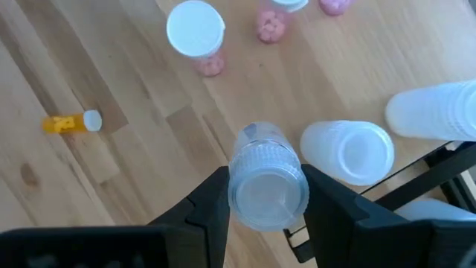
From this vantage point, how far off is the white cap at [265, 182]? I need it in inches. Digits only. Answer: 3.4
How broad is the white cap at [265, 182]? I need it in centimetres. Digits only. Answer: 2.9
